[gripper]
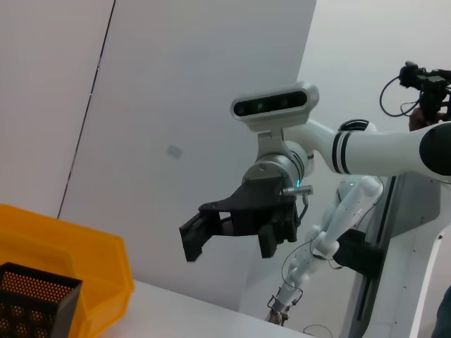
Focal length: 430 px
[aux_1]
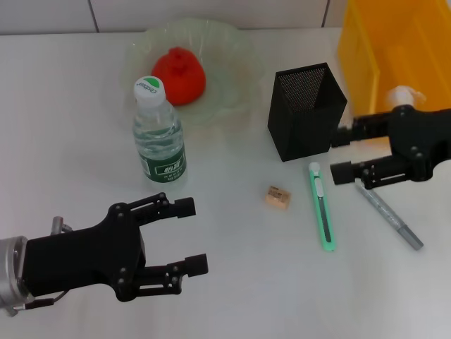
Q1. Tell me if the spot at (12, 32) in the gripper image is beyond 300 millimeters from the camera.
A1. Yes.

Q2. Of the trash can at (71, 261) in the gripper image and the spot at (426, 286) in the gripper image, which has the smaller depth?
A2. trash can at (71, 261) in the gripper image

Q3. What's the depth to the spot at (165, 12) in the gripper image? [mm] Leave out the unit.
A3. 873

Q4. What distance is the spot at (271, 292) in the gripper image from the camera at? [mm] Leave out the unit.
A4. 2281

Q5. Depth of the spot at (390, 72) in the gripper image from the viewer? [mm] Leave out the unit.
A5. 2214

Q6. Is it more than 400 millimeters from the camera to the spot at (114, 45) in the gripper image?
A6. Yes.

